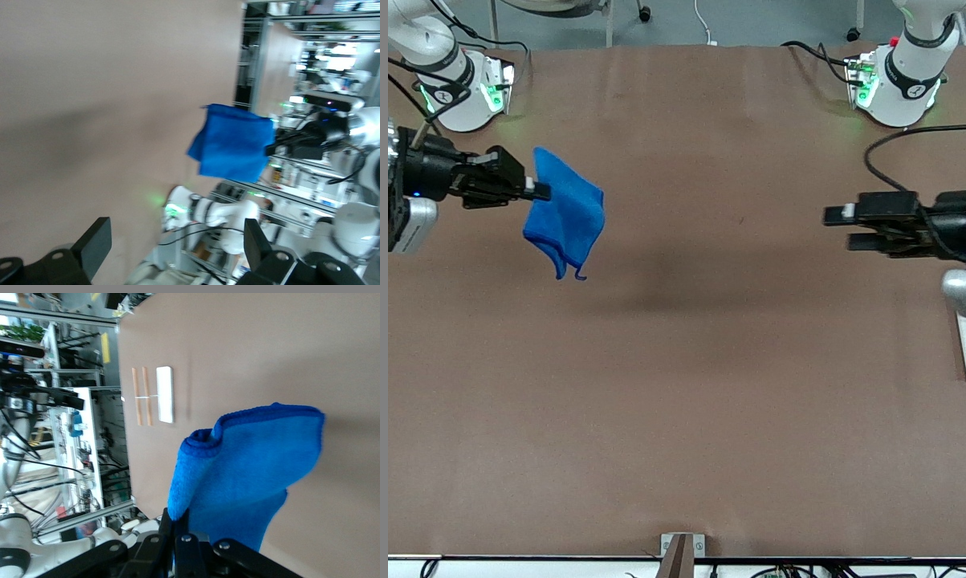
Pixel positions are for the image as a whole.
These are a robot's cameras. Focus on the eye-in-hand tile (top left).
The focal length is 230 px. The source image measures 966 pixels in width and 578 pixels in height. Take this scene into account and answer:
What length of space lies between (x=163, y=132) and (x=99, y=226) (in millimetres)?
801

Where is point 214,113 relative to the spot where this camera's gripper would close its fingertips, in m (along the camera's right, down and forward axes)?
(0.056, -0.126, 0.308)

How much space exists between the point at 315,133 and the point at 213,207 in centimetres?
63.7

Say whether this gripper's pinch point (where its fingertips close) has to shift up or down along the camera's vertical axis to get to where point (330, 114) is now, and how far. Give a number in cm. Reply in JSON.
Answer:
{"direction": "up", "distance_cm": 12.8}

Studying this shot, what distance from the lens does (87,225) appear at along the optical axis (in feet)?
2.26

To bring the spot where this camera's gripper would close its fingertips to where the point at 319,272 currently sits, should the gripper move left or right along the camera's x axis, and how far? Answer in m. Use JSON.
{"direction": "right", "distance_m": 0.064}

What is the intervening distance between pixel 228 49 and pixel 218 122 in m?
0.96

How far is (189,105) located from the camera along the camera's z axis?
3.464ft

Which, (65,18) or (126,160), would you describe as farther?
(126,160)

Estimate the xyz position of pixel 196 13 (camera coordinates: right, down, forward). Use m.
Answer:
(0.021, -0.541, 0.942)

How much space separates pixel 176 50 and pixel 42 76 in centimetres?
51.4

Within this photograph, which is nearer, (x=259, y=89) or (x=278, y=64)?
(x=259, y=89)

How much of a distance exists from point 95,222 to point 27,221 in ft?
1.72

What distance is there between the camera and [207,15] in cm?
101.0

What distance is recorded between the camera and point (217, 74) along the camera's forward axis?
1241mm

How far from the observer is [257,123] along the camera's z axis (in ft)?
1.54

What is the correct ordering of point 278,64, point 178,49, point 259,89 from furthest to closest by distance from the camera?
point 278,64 → point 259,89 → point 178,49

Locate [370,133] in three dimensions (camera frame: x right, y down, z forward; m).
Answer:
(0.379, -0.025, 0.482)

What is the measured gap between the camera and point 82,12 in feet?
1.75

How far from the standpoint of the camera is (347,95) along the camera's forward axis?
528 mm

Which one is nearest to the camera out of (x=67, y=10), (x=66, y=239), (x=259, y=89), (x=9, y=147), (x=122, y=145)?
(x=9, y=147)

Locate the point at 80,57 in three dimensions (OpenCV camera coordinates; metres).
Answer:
(-0.270, -0.213, 0.554)

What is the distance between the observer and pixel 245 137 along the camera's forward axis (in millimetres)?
469

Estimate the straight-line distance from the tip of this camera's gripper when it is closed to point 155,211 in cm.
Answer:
87.9

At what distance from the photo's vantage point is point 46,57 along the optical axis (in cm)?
49.0

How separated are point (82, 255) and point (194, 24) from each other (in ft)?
3.29

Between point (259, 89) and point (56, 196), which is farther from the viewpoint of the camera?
point (259, 89)
